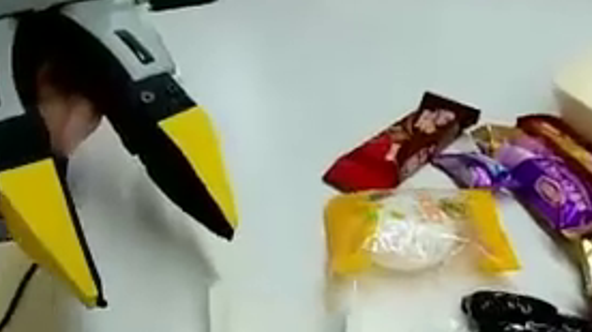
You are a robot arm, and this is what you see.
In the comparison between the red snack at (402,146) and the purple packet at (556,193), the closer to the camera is the purple packet.
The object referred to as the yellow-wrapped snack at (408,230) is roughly 0.069 m long.
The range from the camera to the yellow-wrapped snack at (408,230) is 0.168 m.
